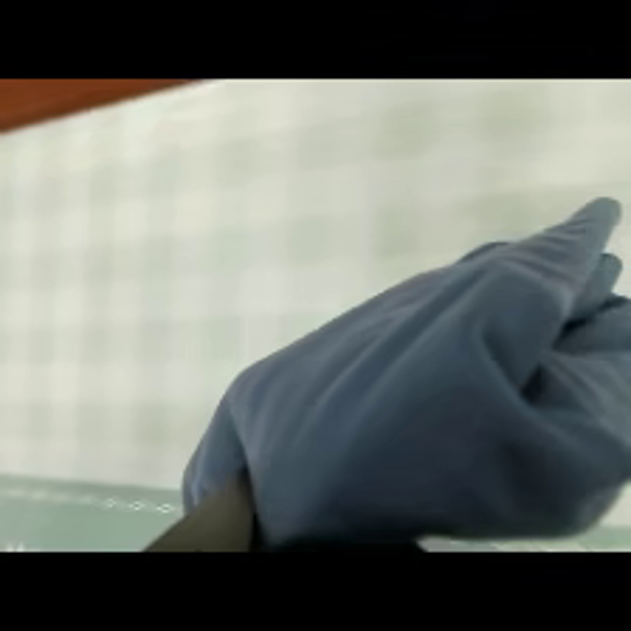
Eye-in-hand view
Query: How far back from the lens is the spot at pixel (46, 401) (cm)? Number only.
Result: 69.7
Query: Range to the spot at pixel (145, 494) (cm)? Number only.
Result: 62.8
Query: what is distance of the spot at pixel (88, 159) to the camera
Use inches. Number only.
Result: 26.7
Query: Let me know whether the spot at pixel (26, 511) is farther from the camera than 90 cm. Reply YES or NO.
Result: NO
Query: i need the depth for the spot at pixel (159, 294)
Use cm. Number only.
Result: 62.8
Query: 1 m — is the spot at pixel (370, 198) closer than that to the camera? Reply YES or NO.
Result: YES
